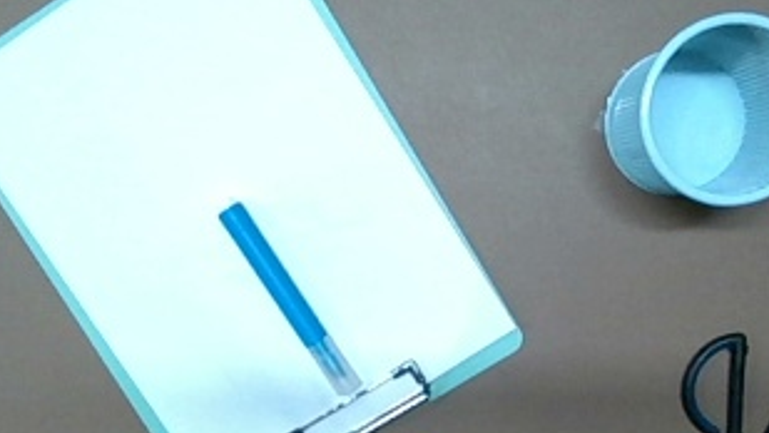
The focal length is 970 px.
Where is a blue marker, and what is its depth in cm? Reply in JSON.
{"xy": [240, 225], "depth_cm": 55.0}
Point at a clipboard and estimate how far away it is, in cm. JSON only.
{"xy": [190, 83], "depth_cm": 55.3}
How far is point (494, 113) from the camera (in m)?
0.554
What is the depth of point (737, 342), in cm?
56.8
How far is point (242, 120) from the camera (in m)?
0.556
